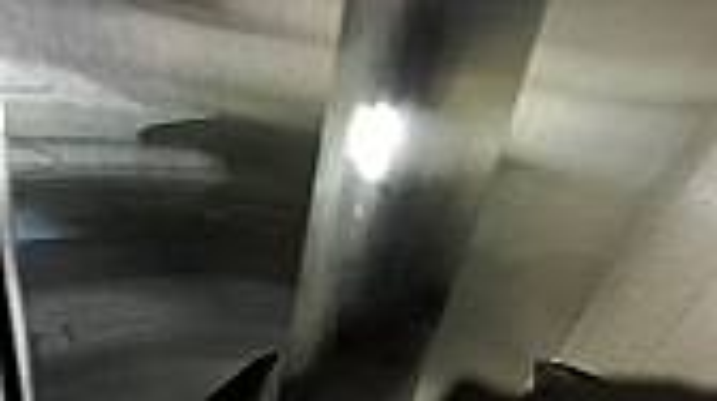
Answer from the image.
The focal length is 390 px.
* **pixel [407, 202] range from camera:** 90 millimetres
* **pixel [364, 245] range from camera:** 93 millimetres
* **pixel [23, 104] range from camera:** 144 millimetres
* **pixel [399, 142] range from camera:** 84 millimetres
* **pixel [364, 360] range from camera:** 107 millimetres
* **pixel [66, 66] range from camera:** 143 millimetres
